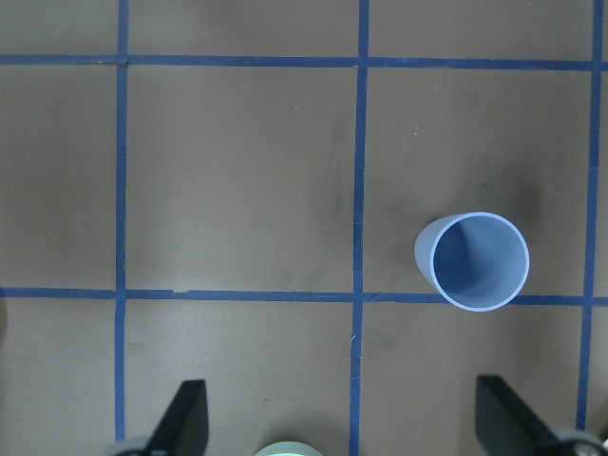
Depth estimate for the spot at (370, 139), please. 44.1 cm
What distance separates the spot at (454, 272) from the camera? 44.3 cm
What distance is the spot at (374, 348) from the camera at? 45.2 cm
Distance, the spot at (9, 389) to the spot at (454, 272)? 46.9 cm
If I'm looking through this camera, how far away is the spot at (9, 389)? 44.8 cm
